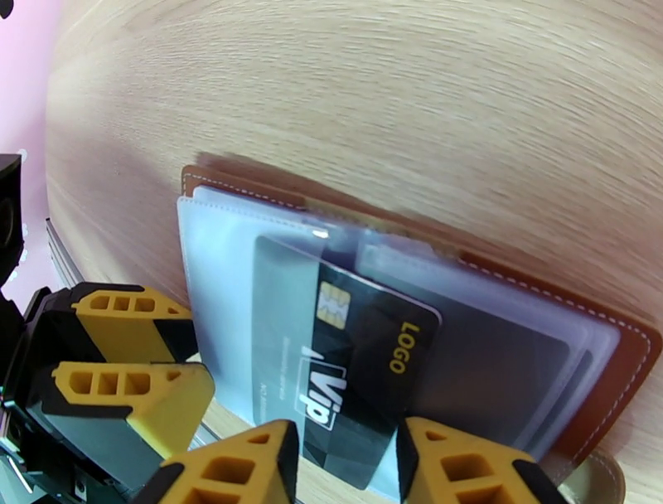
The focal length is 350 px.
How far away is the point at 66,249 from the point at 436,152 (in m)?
0.452

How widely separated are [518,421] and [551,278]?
3.9cm

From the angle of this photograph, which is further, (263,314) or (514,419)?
(263,314)

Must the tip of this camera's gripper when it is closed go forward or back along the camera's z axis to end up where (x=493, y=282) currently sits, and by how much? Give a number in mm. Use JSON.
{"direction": "back", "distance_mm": 18}

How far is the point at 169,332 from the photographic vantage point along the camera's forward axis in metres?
0.137

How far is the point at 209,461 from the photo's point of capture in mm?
64

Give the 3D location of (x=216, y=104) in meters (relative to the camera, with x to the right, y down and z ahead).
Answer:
(-0.045, -0.054, 0.107)

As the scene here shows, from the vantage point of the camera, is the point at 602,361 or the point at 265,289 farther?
the point at 265,289

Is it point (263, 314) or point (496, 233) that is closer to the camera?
point (496, 233)

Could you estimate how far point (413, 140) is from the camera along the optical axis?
7.6 centimetres

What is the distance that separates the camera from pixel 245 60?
9.4 cm

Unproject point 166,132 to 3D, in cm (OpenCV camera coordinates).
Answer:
(-7.8, -5.6, 12.8)

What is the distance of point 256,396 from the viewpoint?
0.123 m

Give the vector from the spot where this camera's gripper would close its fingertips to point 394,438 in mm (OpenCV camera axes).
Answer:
(12, 4, 4)

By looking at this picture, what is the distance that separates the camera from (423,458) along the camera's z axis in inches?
2.63

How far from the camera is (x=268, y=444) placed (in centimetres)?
7.3

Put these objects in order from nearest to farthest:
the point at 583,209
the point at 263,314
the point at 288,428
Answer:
the point at 583,209
the point at 288,428
the point at 263,314

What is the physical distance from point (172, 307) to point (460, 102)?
13.7cm

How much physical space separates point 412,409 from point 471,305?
0.117 feet

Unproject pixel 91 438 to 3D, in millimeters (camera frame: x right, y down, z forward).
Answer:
(-88, 62, 82)

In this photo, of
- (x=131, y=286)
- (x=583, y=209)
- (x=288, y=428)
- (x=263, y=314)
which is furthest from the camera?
(x=131, y=286)

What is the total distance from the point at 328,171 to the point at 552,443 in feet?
0.321

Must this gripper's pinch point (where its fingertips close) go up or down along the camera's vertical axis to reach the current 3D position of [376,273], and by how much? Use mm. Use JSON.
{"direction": "up", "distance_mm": 46}

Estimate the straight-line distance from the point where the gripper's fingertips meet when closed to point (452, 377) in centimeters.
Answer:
3.3

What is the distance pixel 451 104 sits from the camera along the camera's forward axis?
6.9 cm

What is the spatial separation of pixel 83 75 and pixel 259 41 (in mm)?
222

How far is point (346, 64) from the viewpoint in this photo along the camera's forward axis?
7.8 centimetres
